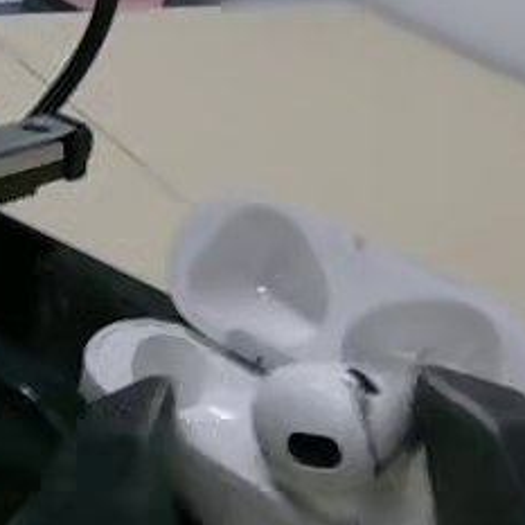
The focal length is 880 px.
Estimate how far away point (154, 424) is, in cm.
8.2
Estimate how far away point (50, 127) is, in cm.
17.3
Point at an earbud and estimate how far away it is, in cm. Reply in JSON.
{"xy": [334, 424], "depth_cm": 9.0}
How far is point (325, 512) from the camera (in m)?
0.10
